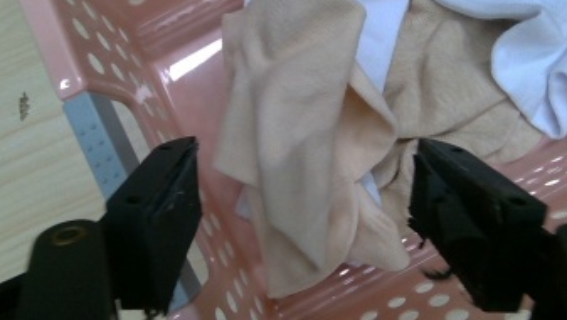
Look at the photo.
Operator: Guess how far point (478, 101) is from the lens. Use a full sentence.
Robot: Point (478, 101) has a depth from the camera of 17.9 centimetres.
Operator: Determine whether point (118, 128) is positioned farther from the camera than point (128, 24). Reply YES or NO.
Robot: NO
Operator: Estimate how far from the lens point (524, 51) is. Use a full sentence.
Robot: Relative to the camera, point (524, 51) sits at a depth of 17.5 centimetres.
Operator: Please report the distance between the lens and point (174, 90). Use a full sentence.
Robot: From the viewpoint of this photo, point (174, 90) is 20.2 centimetres away.
Operator: Point (492, 298) or point (100, 206), which one's closer? Use a full sentence.
Robot: Looking at point (100, 206) and point (492, 298), the camera sits closer to point (492, 298).
Operator: Between point (524, 51) and point (478, 101), what's the distance? Use a full sentence.
Robot: The direct distance between point (524, 51) and point (478, 101) works out to 3.2 centimetres.
